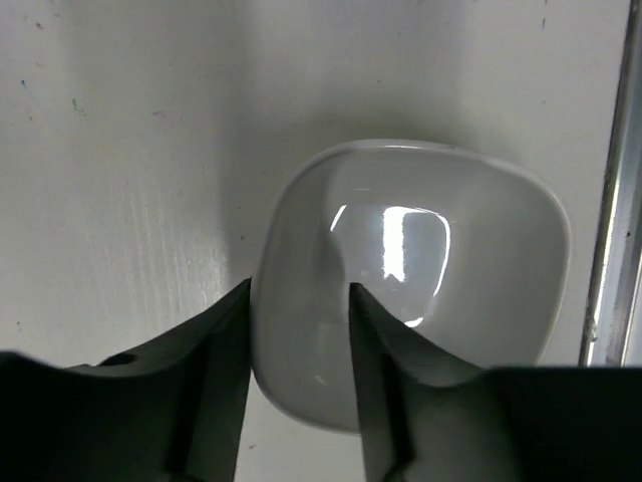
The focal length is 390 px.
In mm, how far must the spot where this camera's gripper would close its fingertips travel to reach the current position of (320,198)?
36

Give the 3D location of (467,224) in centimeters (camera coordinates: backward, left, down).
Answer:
(-15.8, -6.0, -0.8)

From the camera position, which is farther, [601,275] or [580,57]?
[601,275]

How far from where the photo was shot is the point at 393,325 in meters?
0.100

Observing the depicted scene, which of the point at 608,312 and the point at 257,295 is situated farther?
the point at 608,312

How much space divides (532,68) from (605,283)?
10.5cm

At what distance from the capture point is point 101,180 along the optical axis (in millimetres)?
156

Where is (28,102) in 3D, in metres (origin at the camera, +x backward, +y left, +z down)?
(-0.147, 0.110, -0.053)

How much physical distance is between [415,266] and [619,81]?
0.363 feet

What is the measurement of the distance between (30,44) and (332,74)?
111 millimetres

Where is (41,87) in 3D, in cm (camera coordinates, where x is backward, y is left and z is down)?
(-14.6, 10.4, -5.8)

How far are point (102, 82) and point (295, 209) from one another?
8.7 centimetres

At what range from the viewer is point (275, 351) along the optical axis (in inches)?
5.40

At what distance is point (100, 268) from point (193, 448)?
120 millimetres

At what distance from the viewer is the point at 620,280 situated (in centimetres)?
18.2

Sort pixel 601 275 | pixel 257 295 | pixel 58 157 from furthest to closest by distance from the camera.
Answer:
pixel 601 275
pixel 58 157
pixel 257 295

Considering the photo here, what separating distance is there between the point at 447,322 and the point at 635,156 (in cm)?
10.7

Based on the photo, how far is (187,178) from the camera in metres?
0.158

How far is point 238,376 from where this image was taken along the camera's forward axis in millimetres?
108

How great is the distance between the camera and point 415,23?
14.7 cm

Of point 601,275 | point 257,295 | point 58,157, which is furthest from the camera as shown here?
point 601,275

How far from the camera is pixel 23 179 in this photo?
0.506 ft

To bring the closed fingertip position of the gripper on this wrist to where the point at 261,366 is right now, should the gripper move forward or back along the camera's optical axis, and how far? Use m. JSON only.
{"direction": "back", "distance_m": 0.022}

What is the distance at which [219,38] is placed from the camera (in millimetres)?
145

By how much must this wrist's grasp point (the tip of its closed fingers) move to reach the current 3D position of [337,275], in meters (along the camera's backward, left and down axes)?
(-0.016, -0.013, -0.004)

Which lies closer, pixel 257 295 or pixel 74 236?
pixel 257 295

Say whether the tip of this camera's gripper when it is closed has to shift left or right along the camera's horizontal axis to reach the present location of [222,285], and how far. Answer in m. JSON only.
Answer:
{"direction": "left", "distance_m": 0.037}
